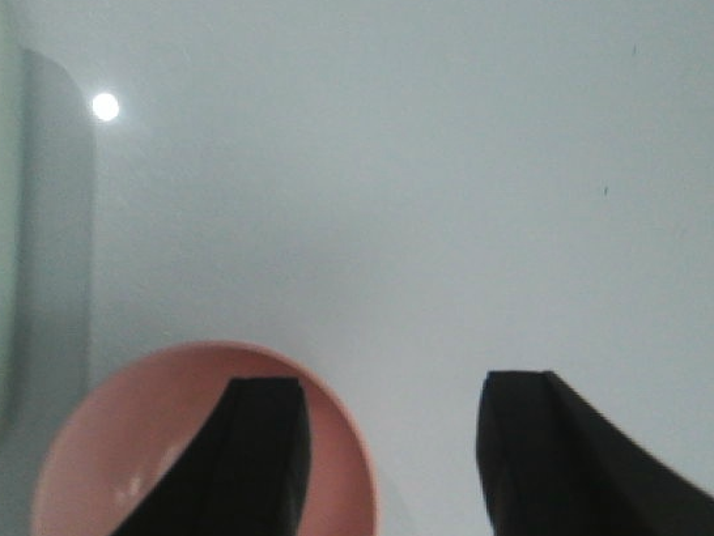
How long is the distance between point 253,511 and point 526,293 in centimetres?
28.1

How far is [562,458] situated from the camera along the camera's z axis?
9.1 cm

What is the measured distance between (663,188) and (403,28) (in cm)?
17.4

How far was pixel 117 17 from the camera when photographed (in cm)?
35.3

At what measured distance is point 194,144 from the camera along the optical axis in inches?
13.44

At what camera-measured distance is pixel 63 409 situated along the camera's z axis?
30.9 cm

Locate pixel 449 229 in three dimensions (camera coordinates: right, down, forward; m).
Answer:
(0.050, -0.021, 0.345)

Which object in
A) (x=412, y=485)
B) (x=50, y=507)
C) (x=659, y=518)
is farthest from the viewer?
(x=412, y=485)

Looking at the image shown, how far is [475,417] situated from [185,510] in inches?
10.36

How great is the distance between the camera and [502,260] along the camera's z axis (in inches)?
13.52

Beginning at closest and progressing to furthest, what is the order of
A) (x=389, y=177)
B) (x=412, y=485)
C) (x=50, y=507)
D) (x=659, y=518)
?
(x=659, y=518) < (x=50, y=507) < (x=412, y=485) < (x=389, y=177)

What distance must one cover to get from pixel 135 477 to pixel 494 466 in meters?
0.242

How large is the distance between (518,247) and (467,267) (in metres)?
0.031

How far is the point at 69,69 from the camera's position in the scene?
1.129 feet

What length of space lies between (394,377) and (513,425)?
23.1cm

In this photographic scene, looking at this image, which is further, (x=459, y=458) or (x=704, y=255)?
(x=704, y=255)

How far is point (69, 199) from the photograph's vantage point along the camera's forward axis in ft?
1.077

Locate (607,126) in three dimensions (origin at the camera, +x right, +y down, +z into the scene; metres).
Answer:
(0.144, -0.082, 0.366)

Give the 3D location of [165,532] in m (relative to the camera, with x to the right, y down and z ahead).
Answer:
(-0.022, 0.030, 0.076)

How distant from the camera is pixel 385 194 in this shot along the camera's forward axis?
1.135 ft

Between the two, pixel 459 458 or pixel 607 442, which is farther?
pixel 459 458

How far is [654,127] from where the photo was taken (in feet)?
1.209

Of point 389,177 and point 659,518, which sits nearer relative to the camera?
point 659,518
